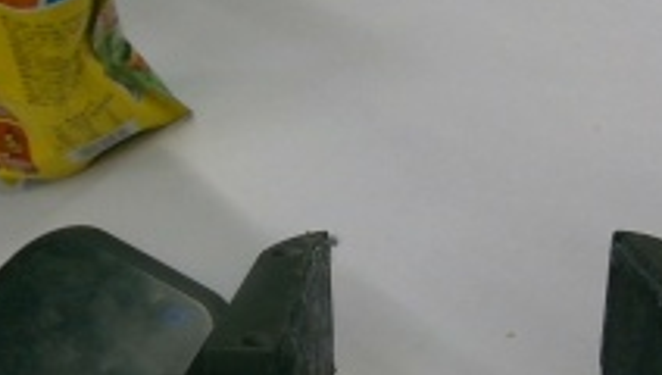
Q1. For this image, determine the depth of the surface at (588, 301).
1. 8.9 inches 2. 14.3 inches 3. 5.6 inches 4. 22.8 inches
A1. 1

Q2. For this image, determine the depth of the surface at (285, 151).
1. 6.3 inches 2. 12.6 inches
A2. 2

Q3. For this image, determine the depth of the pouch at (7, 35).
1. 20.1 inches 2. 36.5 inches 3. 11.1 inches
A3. 3

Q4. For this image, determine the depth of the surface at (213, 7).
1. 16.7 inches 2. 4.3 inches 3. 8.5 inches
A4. 1

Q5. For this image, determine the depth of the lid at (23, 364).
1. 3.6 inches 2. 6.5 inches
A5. 2

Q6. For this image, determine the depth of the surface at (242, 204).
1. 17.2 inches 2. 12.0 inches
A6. 2

